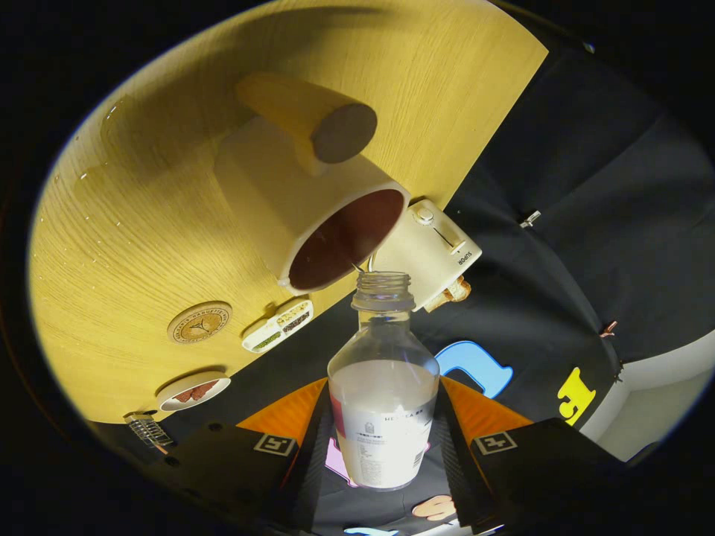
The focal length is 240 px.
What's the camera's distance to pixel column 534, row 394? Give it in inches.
24.5
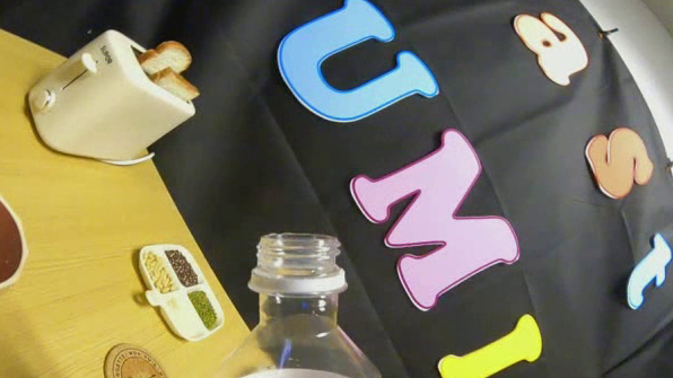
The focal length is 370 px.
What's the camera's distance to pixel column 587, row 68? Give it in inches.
32.2
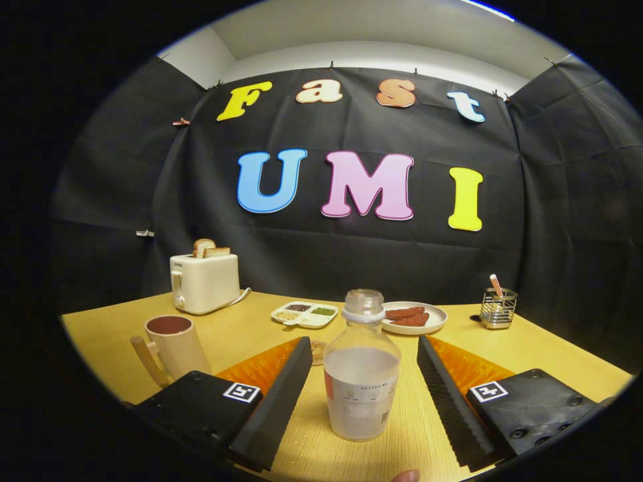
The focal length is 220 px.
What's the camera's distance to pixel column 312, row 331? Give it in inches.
15.4
